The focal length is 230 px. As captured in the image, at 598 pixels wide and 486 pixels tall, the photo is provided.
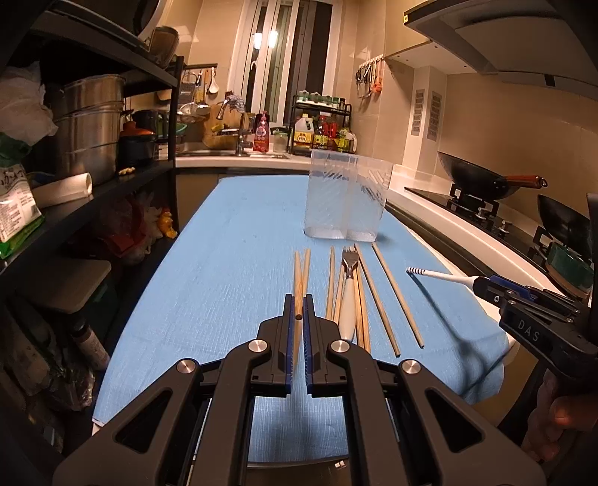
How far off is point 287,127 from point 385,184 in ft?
4.41

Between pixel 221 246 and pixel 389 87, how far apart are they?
50.25 inches

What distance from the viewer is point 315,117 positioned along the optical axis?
1385 mm

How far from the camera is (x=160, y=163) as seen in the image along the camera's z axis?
2.545 feet

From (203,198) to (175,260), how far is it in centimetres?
81.0

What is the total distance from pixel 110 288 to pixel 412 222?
0.88m

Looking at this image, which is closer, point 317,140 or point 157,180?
point 157,180

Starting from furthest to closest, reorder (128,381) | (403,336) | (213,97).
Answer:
(213,97), (403,336), (128,381)

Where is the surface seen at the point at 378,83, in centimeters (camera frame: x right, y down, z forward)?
(44.6, -90.6, 101.5)

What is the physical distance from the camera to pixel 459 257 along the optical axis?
1.400 feet

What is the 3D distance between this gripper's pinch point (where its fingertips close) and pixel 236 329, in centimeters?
10.7

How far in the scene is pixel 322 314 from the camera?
239 millimetres

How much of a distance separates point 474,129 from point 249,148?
4.283 feet

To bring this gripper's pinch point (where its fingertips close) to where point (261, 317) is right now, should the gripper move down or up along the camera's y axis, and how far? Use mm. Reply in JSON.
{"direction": "down", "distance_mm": 42}

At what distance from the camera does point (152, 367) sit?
0.470 ft

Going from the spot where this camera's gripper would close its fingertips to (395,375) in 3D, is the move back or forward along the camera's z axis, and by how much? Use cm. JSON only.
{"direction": "back", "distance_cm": 6.8}

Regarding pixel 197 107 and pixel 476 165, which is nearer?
pixel 476 165

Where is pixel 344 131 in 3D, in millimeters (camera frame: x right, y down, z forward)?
(306, -765, 1417)

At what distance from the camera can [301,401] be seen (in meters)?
0.14

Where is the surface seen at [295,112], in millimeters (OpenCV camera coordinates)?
(-28, -879, 1374)

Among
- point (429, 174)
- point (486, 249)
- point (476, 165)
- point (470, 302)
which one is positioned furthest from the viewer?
point (429, 174)

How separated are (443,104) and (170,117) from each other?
1425 millimetres

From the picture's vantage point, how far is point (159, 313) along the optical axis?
0.659ft

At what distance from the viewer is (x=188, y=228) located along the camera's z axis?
1.278 feet

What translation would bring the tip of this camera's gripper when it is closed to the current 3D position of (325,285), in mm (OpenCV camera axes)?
(33, 19, 158)

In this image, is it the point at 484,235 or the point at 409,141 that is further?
the point at 409,141

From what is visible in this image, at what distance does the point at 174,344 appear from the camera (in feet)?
0.56
